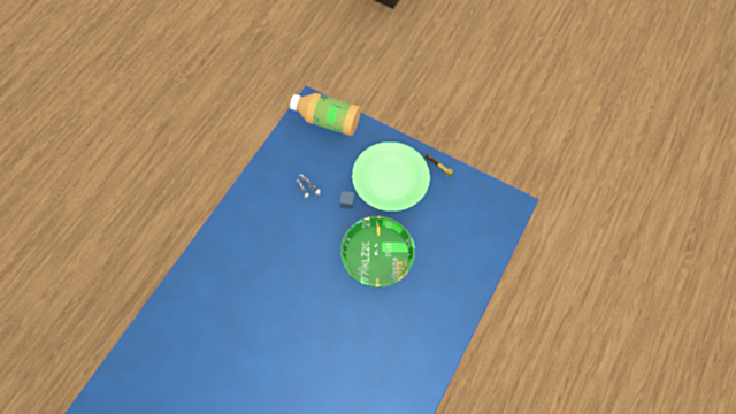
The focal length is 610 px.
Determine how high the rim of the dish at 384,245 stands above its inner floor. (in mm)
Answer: 24
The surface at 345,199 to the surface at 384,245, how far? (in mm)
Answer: 115
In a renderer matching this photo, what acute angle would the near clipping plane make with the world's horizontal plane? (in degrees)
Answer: 24
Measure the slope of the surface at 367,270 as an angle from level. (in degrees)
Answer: 0
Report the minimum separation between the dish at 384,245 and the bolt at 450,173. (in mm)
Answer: 149
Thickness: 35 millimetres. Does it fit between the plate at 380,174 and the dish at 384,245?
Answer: nope
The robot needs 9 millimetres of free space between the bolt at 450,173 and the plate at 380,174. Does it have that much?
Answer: yep
